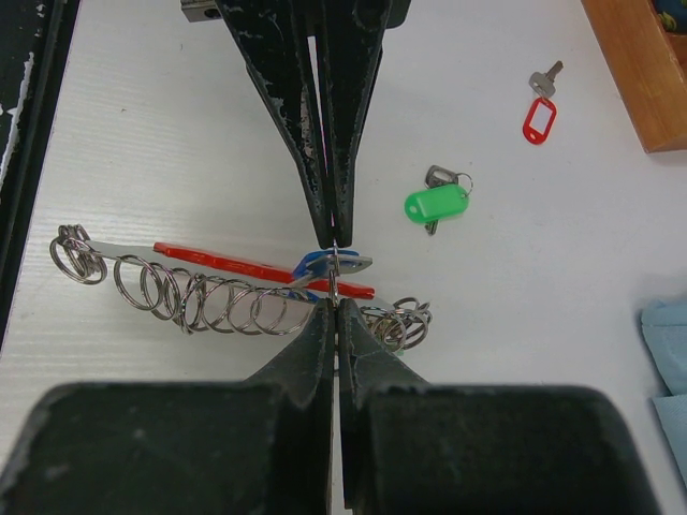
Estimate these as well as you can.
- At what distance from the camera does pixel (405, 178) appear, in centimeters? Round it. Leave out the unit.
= 29
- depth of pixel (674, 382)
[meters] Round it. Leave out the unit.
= 0.29
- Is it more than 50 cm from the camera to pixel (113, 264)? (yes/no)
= no
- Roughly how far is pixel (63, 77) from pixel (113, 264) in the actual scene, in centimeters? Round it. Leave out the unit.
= 11
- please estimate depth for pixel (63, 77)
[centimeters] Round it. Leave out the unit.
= 23
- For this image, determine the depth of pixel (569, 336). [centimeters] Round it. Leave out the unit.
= 30
